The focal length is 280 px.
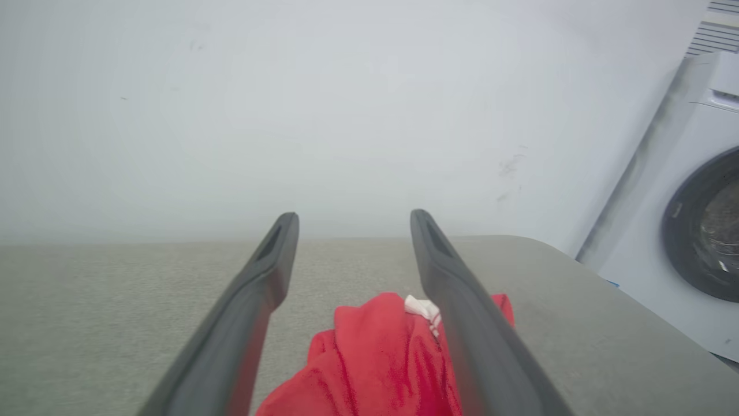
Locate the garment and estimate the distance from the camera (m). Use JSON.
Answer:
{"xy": [370, 359], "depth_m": 0.204}

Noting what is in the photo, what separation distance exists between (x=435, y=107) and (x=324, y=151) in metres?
0.26

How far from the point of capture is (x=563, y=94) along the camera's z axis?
2.344 ft

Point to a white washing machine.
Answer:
(693,219)

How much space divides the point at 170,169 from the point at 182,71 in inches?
6.53

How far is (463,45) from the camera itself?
0.57 metres

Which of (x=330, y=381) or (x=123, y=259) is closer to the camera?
(x=330, y=381)

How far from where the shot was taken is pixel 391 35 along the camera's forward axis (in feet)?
1.71

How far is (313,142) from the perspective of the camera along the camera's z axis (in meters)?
0.55

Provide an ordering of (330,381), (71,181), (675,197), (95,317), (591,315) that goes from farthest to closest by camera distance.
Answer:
(675,197) > (71,181) > (591,315) > (95,317) > (330,381)

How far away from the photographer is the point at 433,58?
0.56 metres

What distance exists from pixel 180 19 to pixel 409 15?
0.38m

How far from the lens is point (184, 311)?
26.8 cm

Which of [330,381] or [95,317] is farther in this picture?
[95,317]

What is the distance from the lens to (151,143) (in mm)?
460

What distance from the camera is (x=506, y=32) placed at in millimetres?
593

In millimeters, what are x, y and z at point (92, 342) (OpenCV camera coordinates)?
(-227, 119, 221)

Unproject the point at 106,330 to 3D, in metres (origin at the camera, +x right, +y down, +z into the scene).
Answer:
(-0.226, 0.114, 0.234)

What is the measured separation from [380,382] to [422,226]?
15.0 centimetres
